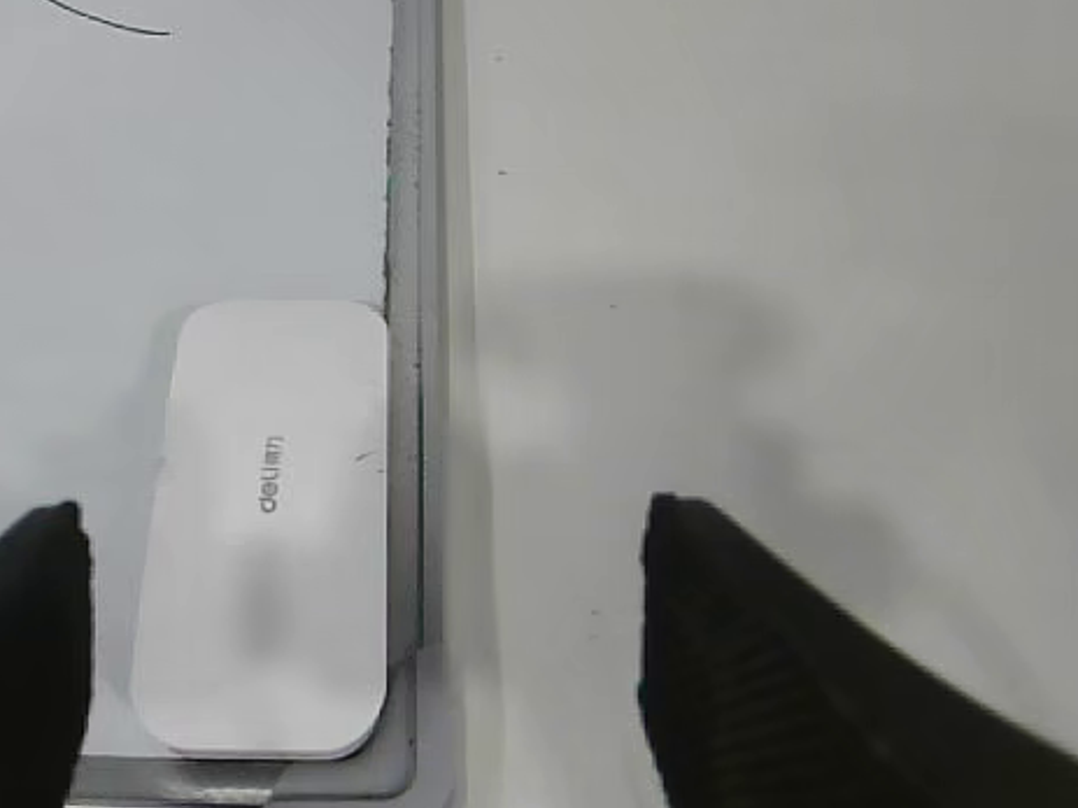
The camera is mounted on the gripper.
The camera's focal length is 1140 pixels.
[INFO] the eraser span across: 6.1cm
